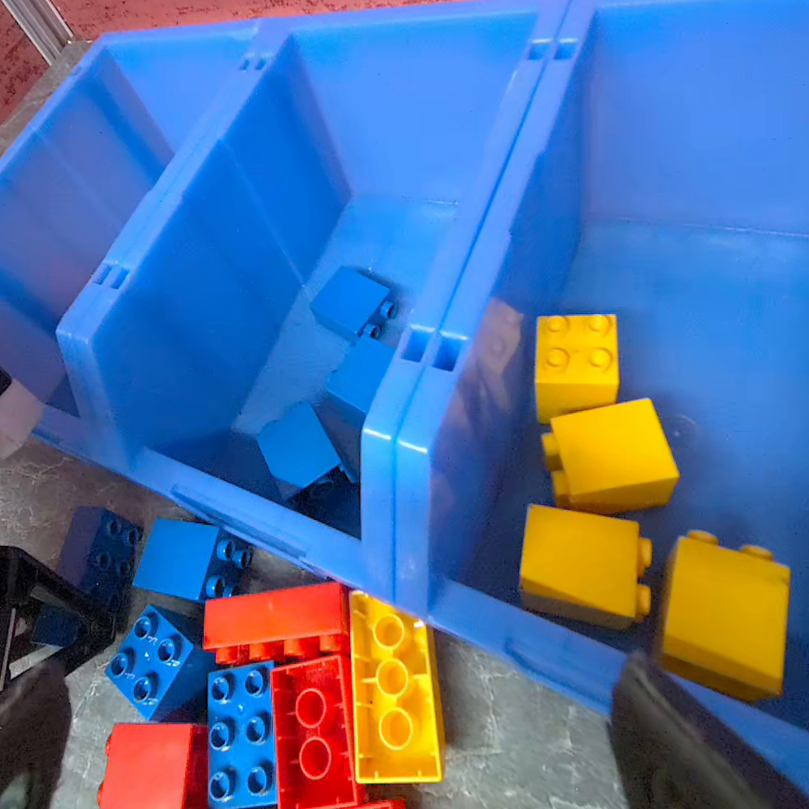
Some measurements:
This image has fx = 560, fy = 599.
Is the yellow lego at (x=728, y=591)'s center x pixel coordinate less than the yellow square brick at (x=585, y=553)'s?
no
Which way, right or left in the image, would the yellow lego at (x=728, y=591) be shoved if the yellow square brick at (x=585, y=553) were pushed straight into it?
right
